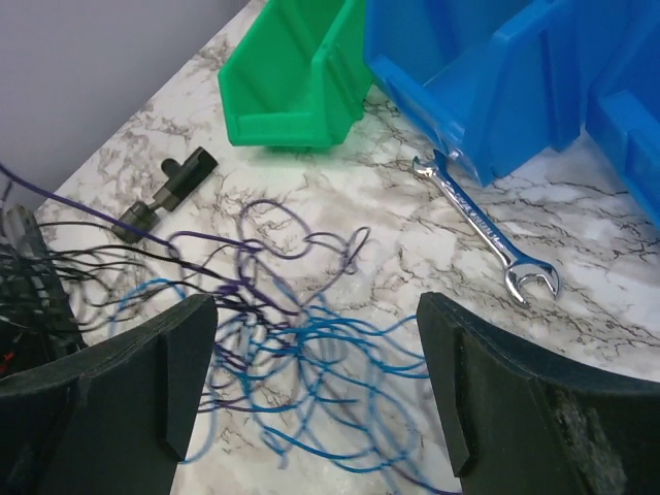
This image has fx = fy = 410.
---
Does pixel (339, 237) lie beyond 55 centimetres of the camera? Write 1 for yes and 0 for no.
0
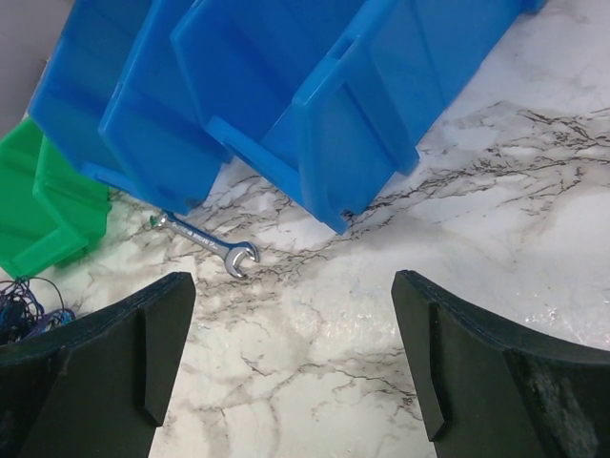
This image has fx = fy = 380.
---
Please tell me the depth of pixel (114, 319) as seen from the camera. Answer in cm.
Estimated at 9 centimetres.
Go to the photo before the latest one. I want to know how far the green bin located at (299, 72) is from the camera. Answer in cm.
Maybe 45 centimetres.
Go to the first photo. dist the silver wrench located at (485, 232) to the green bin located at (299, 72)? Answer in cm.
About 30 centimetres.
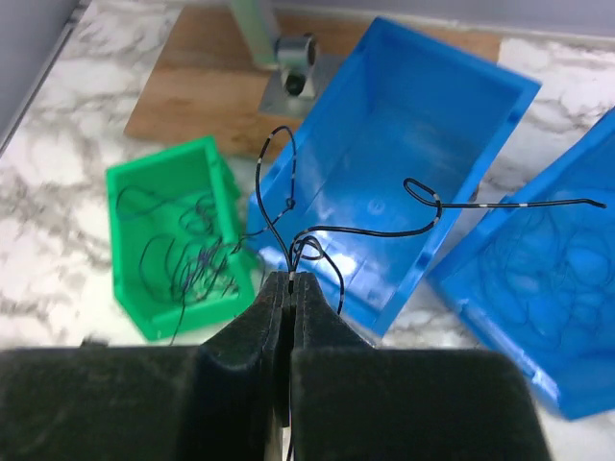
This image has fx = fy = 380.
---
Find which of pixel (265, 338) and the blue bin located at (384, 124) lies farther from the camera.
The blue bin located at (384, 124) lies farther out.
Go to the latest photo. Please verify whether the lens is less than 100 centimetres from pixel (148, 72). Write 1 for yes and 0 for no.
1
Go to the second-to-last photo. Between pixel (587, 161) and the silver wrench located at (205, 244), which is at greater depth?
The silver wrench located at (205, 244).
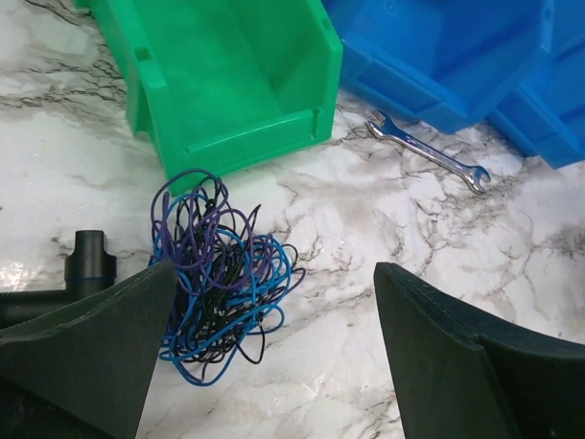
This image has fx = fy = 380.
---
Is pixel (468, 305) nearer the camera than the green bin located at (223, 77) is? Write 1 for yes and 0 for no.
1
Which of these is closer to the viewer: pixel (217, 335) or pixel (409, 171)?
Pixel (217, 335).
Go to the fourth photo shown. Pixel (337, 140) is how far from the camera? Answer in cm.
Close to 31 centimetres.
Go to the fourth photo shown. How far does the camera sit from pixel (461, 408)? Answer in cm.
Close to 8 centimetres.
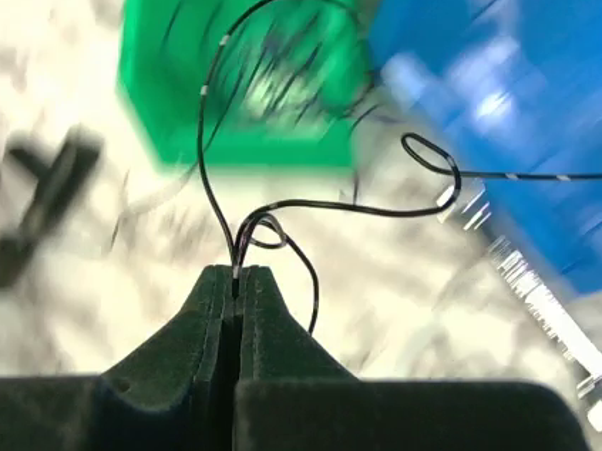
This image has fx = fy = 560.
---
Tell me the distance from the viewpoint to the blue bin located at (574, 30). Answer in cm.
The depth is 29 centimetres.
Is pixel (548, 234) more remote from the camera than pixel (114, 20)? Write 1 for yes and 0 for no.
0
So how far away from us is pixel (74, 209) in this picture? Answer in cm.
39 centimetres.
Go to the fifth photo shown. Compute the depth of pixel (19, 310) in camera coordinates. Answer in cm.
The depth is 40 centimetres.
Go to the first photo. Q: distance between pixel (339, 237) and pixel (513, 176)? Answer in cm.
I get 13 centimetres.
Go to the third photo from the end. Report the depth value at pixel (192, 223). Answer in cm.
That's 44 centimetres.
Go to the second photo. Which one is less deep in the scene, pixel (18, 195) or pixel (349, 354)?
That would be pixel (349, 354).
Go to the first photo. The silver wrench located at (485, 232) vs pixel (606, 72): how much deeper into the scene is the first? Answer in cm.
By about 5 centimetres.
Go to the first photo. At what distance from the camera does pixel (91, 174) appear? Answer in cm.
Roughly 57 centimetres from the viewpoint.
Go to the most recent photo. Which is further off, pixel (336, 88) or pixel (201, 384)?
Pixel (336, 88) is further away.
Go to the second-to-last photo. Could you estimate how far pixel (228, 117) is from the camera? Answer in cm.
Approximately 27 centimetres.
